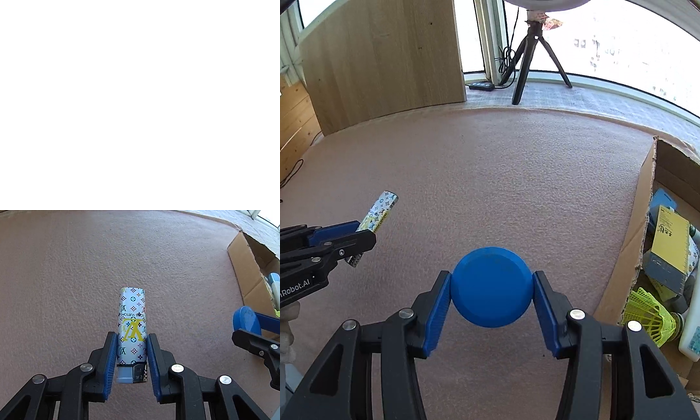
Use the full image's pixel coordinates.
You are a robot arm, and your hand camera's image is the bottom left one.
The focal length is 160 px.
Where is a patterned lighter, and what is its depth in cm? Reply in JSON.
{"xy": [132, 325], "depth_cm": 12.3}
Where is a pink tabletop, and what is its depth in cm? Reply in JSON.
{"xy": [52, 286], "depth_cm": 18.7}
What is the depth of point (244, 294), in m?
0.245
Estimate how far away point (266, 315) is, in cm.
14.0
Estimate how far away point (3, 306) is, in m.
0.155
